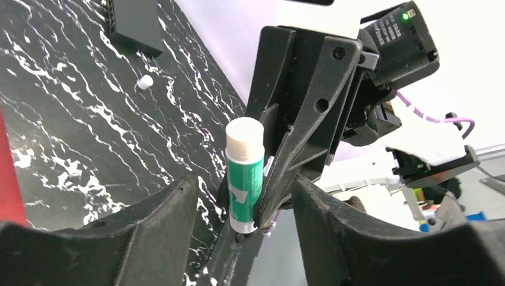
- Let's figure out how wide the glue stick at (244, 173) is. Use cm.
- 1.9 cm
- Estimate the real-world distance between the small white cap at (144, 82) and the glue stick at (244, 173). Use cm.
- 41.5 cm
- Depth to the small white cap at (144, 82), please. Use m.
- 0.475 m
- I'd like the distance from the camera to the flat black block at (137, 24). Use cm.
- 49.4 cm
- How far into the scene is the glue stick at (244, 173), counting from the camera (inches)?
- 5.1 in
